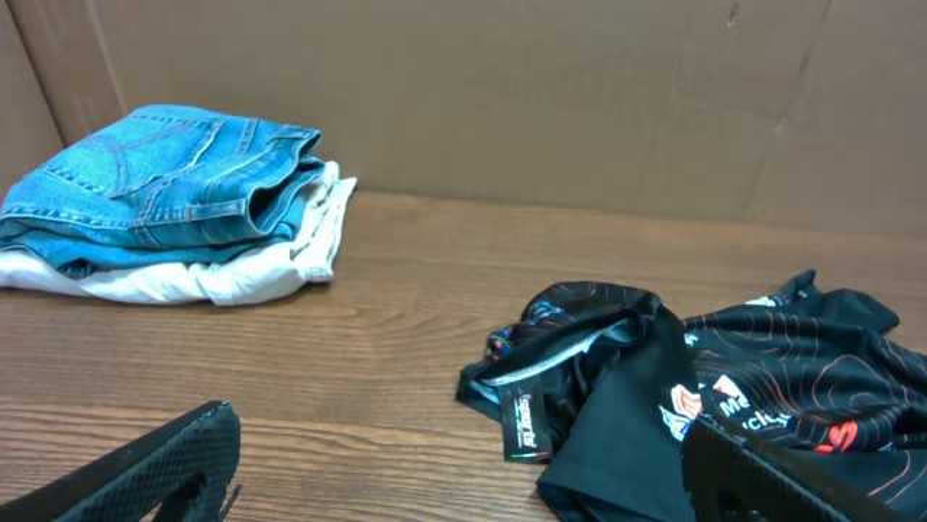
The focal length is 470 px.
1. If the camera pans steadily, which direction, right or left, keeps the cloth at <265, 274> in view the longest?
Left
2. For someone facing the lens head-on, which arm, right or left, would have to reach across their body to touch the fabric at <784, 363>?
Right
